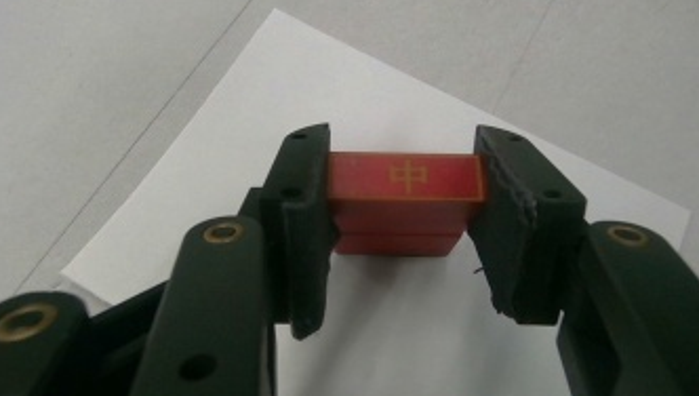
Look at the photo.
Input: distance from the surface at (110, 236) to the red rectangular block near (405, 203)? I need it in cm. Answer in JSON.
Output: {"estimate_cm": 8.8}
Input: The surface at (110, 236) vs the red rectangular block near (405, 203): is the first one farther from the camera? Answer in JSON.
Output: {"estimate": true}
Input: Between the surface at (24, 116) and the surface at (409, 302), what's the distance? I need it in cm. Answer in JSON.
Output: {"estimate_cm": 13.3}
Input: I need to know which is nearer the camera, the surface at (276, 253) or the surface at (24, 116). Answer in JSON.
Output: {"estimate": "surface at (276, 253)"}
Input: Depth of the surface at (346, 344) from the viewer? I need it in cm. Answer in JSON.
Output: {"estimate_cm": 12.2}
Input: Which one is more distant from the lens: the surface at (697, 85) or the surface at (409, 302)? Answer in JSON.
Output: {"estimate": "surface at (697, 85)"}
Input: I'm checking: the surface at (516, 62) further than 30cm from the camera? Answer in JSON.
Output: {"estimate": false}
